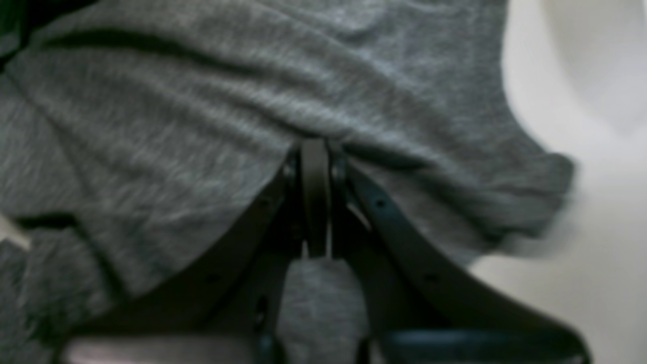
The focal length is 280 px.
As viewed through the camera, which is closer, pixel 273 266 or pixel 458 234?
pixel 273 266

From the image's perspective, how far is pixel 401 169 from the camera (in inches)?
6.18

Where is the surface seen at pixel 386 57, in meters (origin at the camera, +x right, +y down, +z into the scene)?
(0.040, -0.080, 0.178)

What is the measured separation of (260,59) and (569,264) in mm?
208

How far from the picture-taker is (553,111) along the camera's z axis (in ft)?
0.561

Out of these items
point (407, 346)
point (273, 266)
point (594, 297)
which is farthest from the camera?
point (594, 297)

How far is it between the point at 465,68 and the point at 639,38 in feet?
0.417

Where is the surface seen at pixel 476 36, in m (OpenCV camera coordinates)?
(0.101, -0.098, 0.184)

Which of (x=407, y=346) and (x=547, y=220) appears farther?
(x=547, y=220)

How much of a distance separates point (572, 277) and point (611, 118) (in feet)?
0.342

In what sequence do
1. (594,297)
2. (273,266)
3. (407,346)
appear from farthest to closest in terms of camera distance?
1. (594,297)
2. (273,266)
3. (407,346)

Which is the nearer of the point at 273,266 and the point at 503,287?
the point at 273,266

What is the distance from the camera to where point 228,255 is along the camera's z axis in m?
0.063

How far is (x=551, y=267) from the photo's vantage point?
0.484 feet

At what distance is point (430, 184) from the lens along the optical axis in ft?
0.507

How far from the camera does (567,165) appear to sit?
160 mm

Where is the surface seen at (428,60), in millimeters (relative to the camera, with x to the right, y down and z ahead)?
(67, -79, 180)

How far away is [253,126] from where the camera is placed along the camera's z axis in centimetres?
15.9

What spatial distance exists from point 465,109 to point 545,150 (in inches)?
2.01

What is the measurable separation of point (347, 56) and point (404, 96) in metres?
0.043

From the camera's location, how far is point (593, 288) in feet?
0.473

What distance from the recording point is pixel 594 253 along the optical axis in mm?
149

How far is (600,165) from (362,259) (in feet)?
0.569
